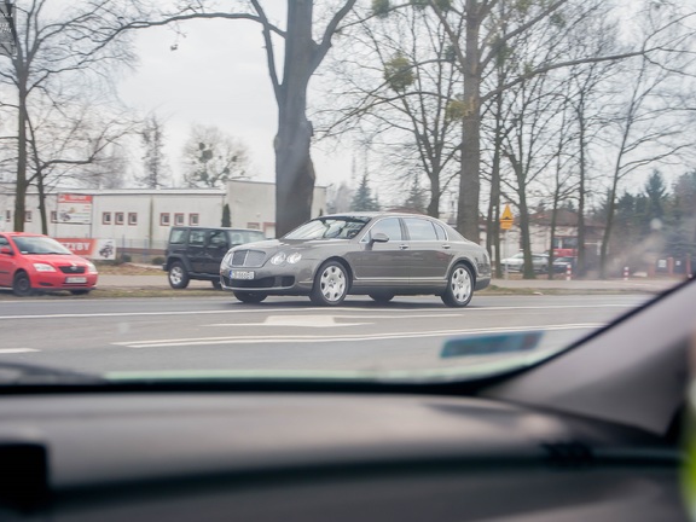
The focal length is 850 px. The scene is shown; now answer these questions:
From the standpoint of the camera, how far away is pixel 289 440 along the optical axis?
1944 millimetres

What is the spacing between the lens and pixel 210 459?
1.80 m

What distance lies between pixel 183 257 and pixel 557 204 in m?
15.8

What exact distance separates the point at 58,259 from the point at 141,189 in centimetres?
1017

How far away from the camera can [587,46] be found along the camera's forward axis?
484 centimetres

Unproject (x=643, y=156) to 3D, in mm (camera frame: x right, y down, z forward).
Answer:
(1319, -467, 3784)

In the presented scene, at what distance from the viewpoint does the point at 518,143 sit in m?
8.59

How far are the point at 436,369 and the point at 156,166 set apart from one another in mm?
3680

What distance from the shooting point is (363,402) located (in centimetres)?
225

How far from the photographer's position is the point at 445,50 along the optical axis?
398 inches

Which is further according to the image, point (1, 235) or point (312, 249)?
point (1, 235)

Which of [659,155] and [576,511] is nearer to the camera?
[576,511]

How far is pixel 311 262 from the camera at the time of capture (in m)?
11.9

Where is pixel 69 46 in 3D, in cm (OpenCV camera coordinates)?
(-385, -296, 1175)

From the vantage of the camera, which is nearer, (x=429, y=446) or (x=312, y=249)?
(x=429, y=446)

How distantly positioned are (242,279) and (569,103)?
26.4ft

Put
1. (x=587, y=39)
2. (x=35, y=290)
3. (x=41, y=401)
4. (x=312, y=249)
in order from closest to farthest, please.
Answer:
(x=41, y=401), (x=587, y=39), (x=312, y=249), (x=35, y=290)

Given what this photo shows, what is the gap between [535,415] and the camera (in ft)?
7.46

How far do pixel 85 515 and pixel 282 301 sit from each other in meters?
11.4

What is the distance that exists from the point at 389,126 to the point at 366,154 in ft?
4.89

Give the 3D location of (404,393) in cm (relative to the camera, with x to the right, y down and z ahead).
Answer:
(16, 37, 238)

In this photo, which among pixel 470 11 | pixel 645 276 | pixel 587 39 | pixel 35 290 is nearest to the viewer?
pixel 645 276

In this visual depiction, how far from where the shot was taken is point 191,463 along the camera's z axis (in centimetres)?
177
